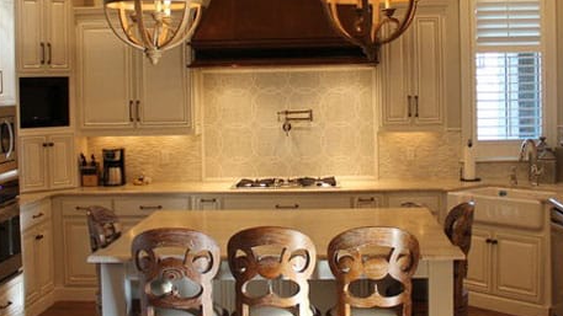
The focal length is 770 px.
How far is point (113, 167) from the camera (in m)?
7.02
